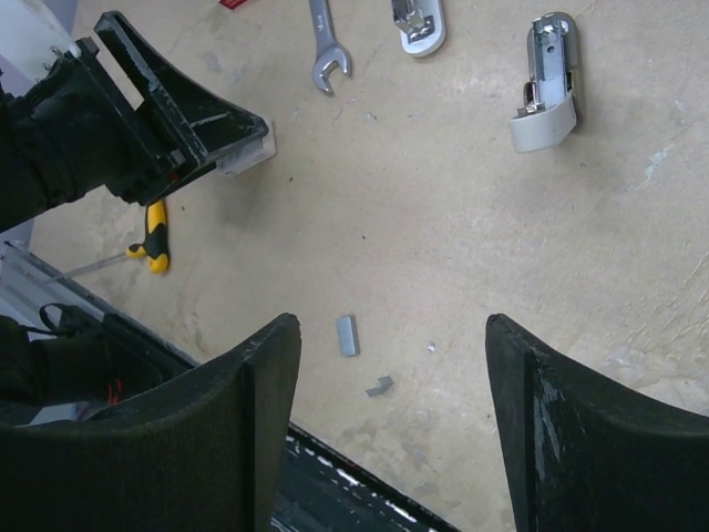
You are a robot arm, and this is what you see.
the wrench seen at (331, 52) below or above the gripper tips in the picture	above
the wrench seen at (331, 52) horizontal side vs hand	left
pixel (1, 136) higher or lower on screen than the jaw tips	higher
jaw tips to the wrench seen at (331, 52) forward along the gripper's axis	0.265 metres
